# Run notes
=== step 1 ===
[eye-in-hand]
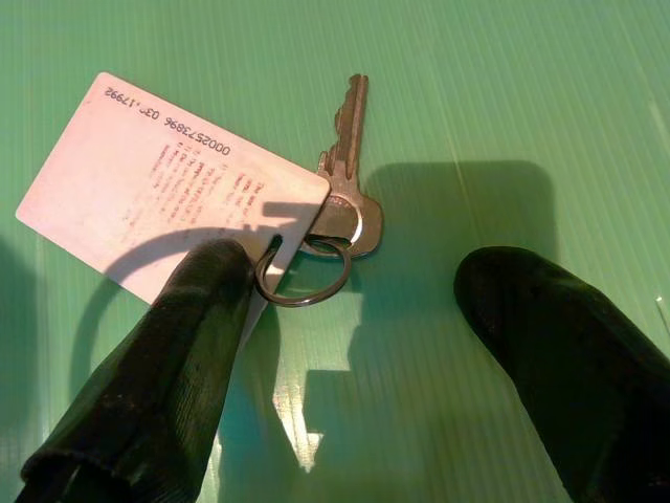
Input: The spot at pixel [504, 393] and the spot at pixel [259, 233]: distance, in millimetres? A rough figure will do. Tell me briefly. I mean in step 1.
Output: Best guess: 71 mm.
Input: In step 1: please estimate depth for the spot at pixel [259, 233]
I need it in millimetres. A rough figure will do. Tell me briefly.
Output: 110 mm, roughly.
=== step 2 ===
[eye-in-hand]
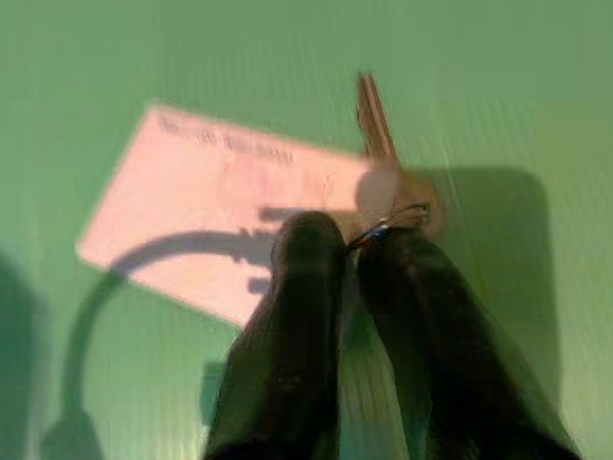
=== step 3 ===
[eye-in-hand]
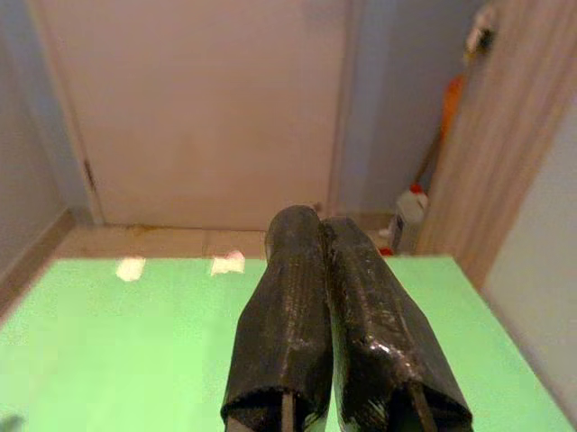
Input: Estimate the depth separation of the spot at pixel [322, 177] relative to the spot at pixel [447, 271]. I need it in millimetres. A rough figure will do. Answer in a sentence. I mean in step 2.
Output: I'd say 46 mm.
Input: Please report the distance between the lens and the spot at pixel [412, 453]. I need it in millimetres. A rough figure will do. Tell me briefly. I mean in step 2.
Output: 72 mm.
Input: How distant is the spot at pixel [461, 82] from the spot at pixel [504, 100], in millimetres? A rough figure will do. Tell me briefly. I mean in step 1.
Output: approx 13 mm
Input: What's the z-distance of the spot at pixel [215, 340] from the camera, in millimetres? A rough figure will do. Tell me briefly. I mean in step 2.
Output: Approximately 118 mm.
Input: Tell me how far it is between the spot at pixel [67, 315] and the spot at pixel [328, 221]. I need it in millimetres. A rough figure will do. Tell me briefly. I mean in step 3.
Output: Somewhere around 459 mm.
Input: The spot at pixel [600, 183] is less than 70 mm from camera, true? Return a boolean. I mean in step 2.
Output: false
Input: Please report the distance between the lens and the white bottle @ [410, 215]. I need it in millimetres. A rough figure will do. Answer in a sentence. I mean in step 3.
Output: Its depth is about 1142 mm.
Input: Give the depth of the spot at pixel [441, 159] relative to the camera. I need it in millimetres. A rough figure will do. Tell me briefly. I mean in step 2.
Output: Depth: 123 mm.
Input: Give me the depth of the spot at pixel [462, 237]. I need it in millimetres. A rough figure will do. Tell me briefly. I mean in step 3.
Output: Somewhere near 835 mm.
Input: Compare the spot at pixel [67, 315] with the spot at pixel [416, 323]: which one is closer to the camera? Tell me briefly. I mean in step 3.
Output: The spot at pixel [416, 323], by the look of it.
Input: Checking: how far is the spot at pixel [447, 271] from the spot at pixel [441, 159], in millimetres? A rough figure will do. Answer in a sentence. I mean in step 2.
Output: My estimate is 56 mm.
